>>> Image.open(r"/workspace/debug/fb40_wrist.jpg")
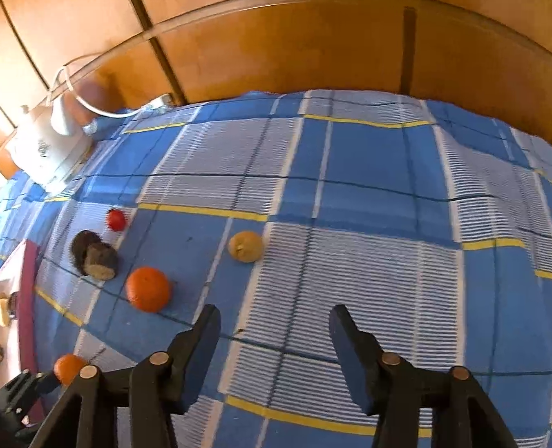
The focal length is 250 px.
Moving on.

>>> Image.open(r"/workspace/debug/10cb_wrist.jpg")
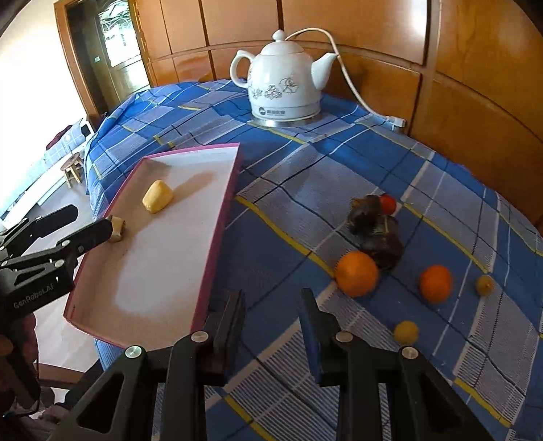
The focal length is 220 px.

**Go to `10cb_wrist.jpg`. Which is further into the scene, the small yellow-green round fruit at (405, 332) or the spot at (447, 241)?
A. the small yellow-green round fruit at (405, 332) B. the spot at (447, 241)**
B. the spot at (447, 241)

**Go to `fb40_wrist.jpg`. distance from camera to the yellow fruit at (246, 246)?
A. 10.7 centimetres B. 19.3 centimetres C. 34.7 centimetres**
B. 19.3 centimetres

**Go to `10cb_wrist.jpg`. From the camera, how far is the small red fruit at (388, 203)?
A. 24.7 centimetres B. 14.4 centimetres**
A. 24.7 centimetres

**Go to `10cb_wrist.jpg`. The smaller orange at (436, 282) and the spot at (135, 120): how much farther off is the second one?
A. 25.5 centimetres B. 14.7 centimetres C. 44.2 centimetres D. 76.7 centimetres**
C. 44.2 centimetres

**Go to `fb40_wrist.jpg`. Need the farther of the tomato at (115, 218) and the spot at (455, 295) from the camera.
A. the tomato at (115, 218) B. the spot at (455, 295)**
A. the tomato at (115, 218)

